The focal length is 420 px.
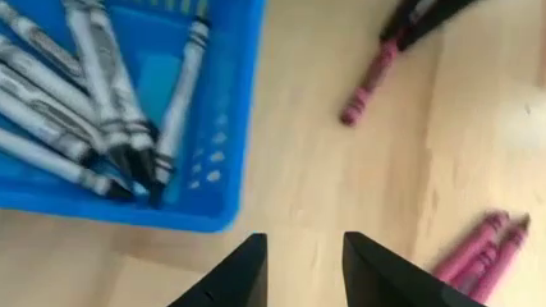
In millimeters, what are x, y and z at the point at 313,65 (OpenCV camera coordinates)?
(21, -45, 218)

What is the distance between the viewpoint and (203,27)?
0.19 m

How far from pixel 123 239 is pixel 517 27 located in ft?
0.87

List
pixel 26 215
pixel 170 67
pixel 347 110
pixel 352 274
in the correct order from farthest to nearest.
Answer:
pixel 347 110
pixel 170 67
pixel 26 215
pixel 352 274

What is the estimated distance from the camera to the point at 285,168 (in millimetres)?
200

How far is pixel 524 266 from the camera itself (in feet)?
0.74

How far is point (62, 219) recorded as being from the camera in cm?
16.6

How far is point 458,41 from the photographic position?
25.1 centimetres

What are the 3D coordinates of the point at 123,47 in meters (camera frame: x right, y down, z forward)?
(-0.067, -0.047, 0.188)

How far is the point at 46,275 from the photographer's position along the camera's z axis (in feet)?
0.52

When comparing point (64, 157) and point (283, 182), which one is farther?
point (283, 182)

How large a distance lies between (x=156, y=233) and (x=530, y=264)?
0.20 metres

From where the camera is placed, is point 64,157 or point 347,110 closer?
point 64,157

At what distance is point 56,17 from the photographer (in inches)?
7.11

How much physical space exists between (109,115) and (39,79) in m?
0.04

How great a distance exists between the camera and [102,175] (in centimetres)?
16.6

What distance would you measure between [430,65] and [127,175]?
0.582ft

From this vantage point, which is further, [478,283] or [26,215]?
[478,283]

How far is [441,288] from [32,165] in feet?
0.51

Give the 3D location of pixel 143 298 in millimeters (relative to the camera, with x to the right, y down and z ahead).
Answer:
(-53, 60, 167)

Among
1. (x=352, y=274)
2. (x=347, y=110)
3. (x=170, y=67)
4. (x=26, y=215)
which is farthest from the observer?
(x=347, y=110)

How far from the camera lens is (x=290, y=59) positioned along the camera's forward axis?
21.5 centimetres

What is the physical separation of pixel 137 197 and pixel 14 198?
0.172ft
